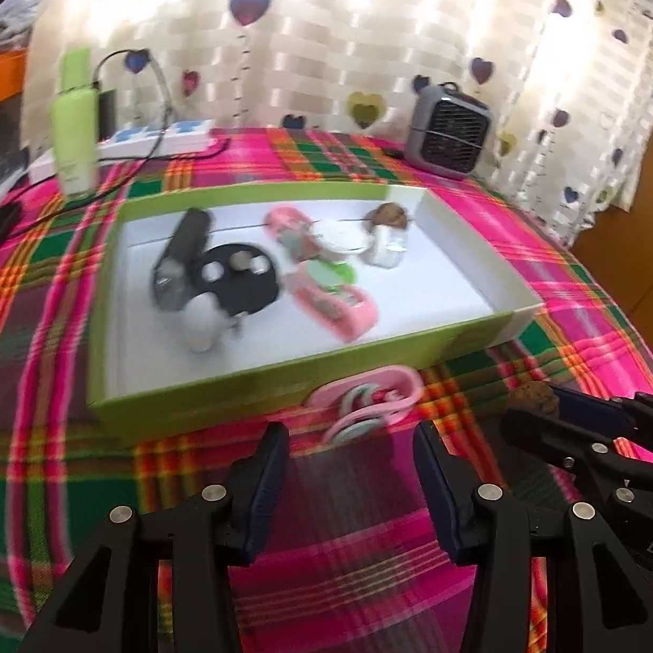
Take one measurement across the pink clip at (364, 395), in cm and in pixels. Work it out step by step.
True span ~ 2.2 cm
Endpoints: (358, 374), (373, 423)
Span in pixels = sqrt((373 - 358)**2 + (423 - 374)**2) = 51 px
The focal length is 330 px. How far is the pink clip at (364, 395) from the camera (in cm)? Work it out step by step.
Distance = focal length * true span / span in pixels = 330 * 2.2 / 51 = 14.2 cm
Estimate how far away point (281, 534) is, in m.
0.105
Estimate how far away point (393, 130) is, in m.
0.505
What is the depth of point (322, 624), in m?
0.085
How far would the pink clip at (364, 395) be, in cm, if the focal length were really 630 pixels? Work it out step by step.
Distance = focal length * true span / span in pixels = 630 * 2.2 / 51 = 27.2 cm
